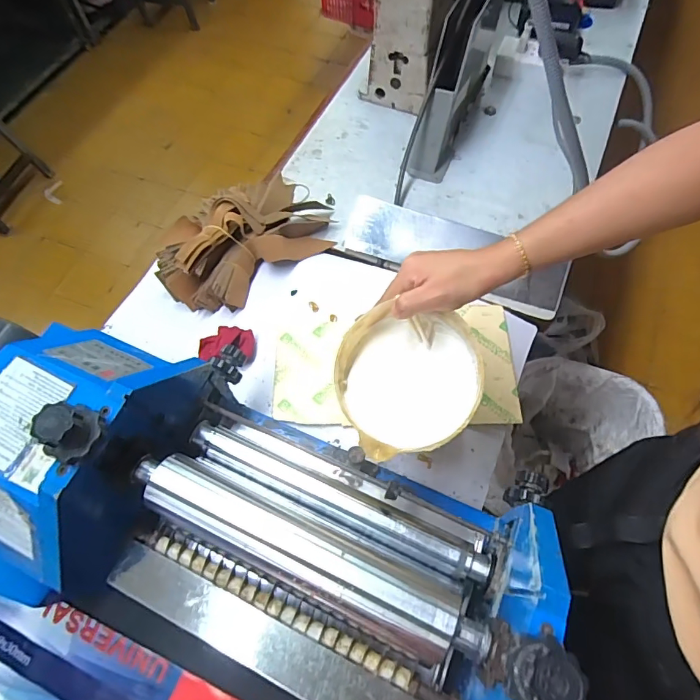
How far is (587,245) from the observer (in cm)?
39.4

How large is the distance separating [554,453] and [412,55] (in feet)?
3.266

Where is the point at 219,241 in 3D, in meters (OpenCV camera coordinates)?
(-0.183, -0.152, 0.635)

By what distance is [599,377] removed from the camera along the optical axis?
1.028 m

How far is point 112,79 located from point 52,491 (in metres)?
2.199

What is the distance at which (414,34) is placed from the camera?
735 mm

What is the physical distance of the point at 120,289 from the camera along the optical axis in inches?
64.99

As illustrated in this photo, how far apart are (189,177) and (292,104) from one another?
0.536 meters

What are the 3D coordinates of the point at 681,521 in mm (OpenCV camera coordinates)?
(252, 130, 344)

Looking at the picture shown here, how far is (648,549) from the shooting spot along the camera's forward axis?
37.1 centimetres

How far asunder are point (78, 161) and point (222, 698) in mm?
2004

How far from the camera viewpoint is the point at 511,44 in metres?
0.868

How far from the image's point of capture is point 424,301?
0.404 m

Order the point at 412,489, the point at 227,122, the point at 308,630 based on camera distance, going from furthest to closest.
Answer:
the point at 227,122
the point at 412,489
the point at 308,630

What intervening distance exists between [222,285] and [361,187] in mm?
289

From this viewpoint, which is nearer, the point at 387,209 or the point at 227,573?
the point at 227,573

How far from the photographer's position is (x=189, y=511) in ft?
1.207

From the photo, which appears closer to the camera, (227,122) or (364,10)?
(364,10)

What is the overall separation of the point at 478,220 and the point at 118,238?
4.630 feet

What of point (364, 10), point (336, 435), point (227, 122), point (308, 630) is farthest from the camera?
point (227, 122)

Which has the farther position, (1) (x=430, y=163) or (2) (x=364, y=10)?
(2) (x=364, y=10)

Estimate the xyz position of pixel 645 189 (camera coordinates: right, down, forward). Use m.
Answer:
(0.236, -0.129, 0.362)

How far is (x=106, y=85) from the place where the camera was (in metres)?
1.924
